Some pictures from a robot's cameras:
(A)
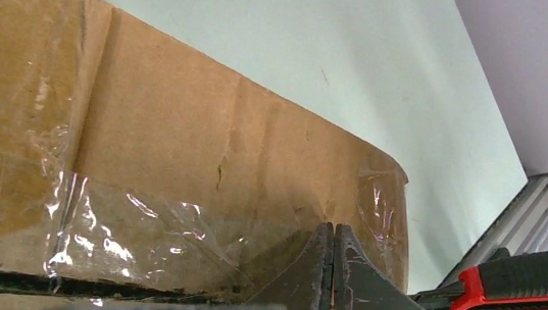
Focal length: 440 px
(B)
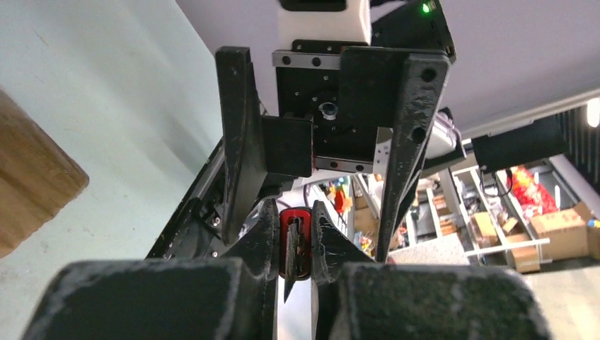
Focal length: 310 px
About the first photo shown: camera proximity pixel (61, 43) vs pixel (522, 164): Pixel (61, 43)
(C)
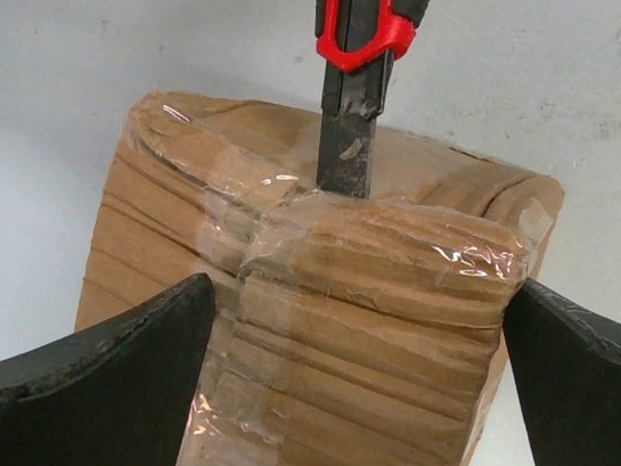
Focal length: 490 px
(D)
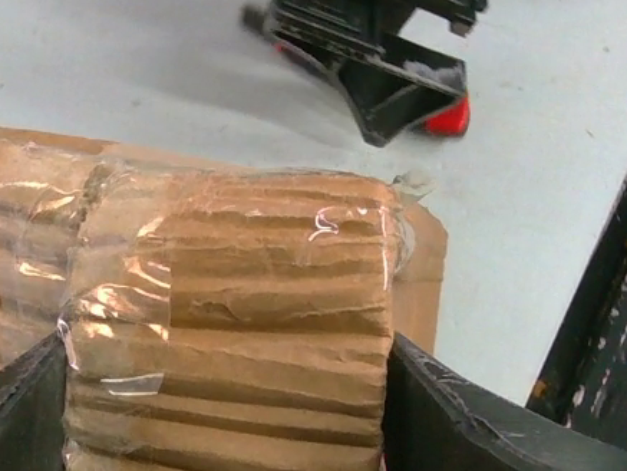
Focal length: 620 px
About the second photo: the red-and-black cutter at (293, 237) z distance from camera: 4.1 in
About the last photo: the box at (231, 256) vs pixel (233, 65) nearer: The box at (231, 256)
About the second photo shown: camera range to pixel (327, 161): 9.3 in
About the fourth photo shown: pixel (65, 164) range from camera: 5.8 in
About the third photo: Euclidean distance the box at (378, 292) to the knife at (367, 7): 2.9 in
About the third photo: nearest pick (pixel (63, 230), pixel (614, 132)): Pixel (614, 132)
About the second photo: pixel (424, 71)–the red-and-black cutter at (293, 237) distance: 4.7 in
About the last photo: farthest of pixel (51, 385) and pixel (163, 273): Pixel (163, 273)
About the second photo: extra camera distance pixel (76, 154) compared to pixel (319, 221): 9.9 in
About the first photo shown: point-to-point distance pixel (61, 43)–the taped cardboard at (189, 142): 1.5 in
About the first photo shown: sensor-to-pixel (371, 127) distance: 18.7 in
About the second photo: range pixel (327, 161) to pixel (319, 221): 5.1 in
